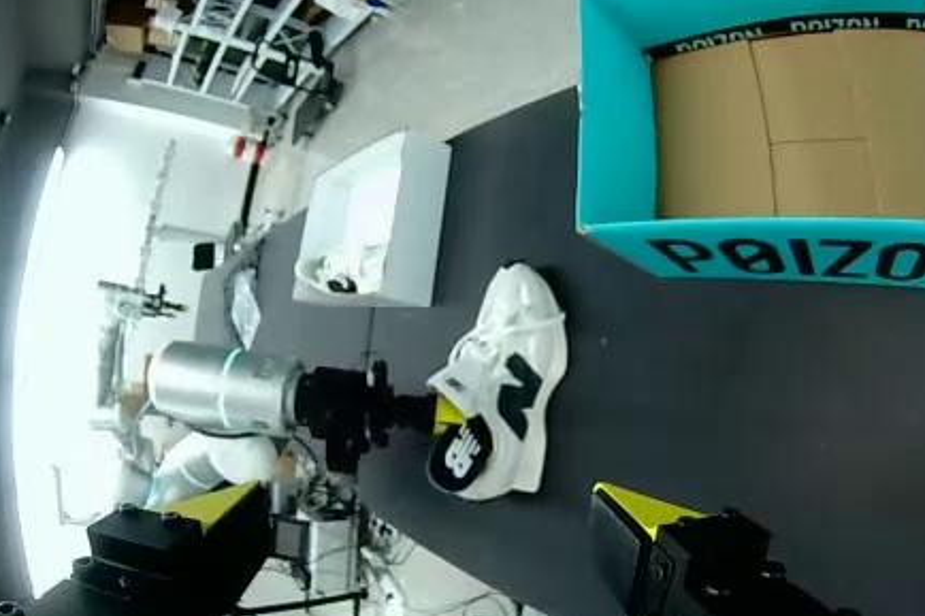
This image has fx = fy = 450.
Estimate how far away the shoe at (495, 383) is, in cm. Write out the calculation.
Physical size ≈ 28.2 cm
Edges: (470, 497), (522, 264)
Apparent size = sqrt((522 - 470)^2 + (497 - 264)^2) = 239 px
Depth = focal length * physical size / apparent size = 450 * 28.2 / 239 = 53.1 cm
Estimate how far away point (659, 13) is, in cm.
35.6
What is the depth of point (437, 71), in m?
2.298
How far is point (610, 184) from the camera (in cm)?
37.1
